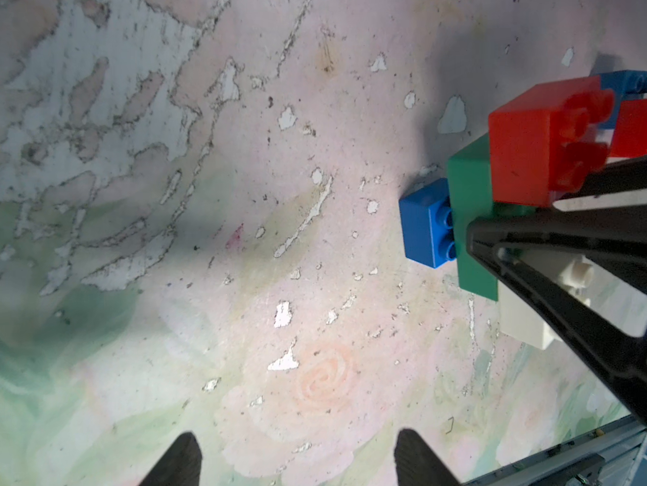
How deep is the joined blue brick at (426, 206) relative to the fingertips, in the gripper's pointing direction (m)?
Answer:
0.080
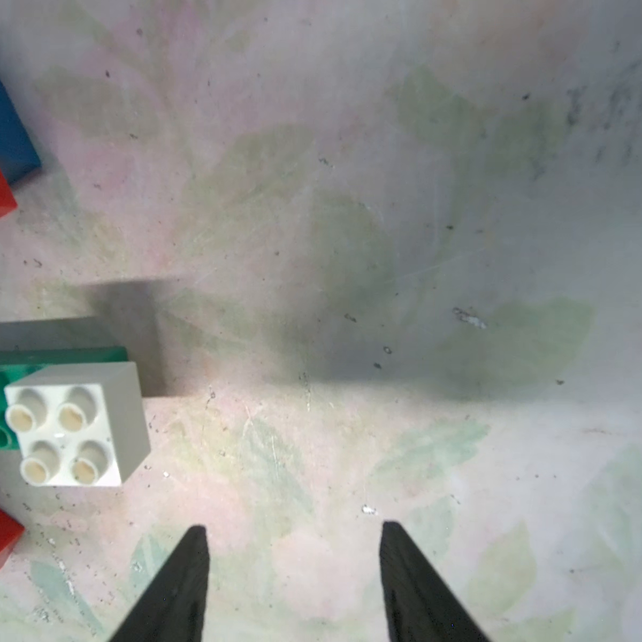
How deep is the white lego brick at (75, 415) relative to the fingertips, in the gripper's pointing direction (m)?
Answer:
0.021
